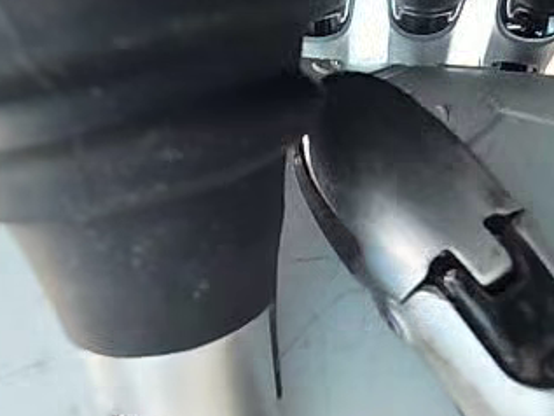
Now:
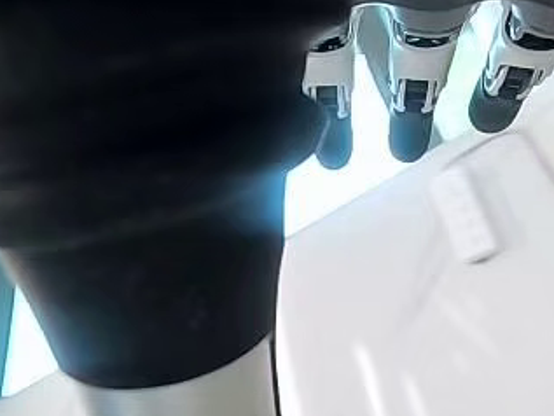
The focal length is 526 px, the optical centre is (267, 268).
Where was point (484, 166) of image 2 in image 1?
hidden
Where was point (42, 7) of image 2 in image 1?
on the gripper
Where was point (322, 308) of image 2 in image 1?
hidden
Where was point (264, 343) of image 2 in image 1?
on the gripper
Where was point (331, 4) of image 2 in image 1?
on the gripper
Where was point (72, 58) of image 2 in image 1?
on the gripper
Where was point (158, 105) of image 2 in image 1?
on the gripper
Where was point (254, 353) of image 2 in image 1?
on the gripper
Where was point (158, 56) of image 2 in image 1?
on the gripper
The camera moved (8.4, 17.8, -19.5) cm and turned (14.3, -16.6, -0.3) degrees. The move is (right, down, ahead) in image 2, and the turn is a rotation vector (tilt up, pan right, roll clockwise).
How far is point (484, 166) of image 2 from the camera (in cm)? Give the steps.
Same point in image 1: hidden, so can't triangulate
Depth by eye ≈ 81.1 cm
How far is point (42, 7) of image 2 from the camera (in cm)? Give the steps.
Same point in image 1: it moves with the camera, so can't triangulate
Depth by eye ≈ 4.4 cm
